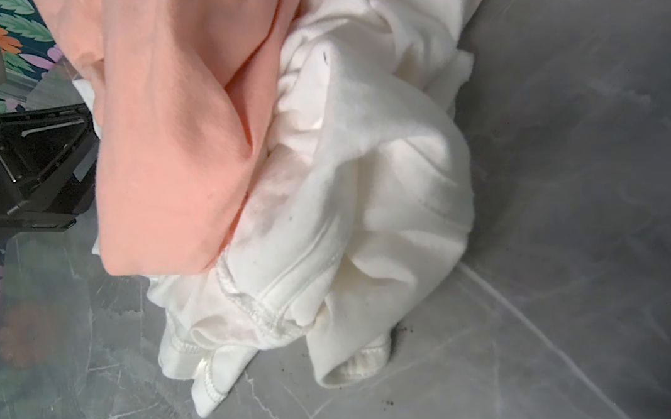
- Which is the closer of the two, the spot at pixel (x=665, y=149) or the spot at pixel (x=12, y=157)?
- The spot at pixel (x=665, y=149).
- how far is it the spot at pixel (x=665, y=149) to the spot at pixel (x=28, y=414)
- 0.581 metres.
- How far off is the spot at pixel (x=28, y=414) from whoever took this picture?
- 0.443 metres.
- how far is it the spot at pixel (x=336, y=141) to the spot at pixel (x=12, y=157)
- 0.264 metres.
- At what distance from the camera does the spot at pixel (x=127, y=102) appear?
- 0.146 metres.
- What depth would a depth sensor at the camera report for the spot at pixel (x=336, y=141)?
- 0.111 metres.
